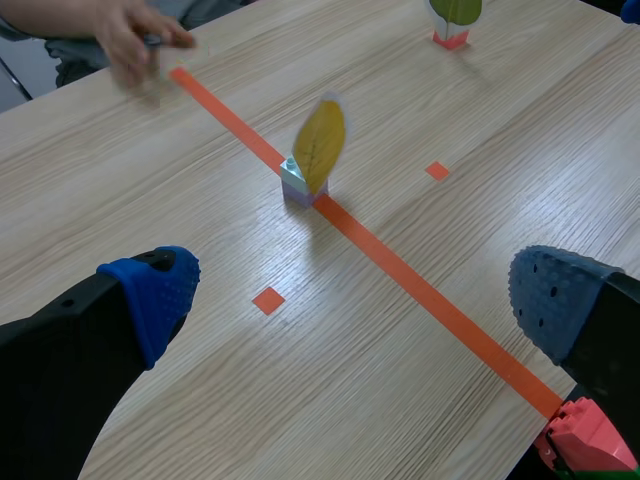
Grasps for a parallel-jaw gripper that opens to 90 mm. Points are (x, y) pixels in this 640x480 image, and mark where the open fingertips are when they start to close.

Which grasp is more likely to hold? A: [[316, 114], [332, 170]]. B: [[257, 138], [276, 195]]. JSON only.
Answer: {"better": "A", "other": "misses"}

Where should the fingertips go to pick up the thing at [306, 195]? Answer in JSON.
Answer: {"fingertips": [[288, 148], [346, 125]]}

